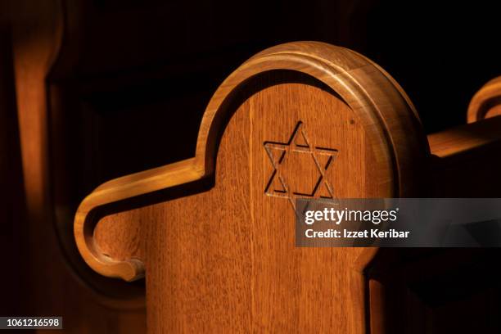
1. How wide is the carved star of david seen at <299, 168>, so I know how far to open the claw? Use a full sentence.
The carved star of david seen at <299, 168> is roughly 0.08 m across.
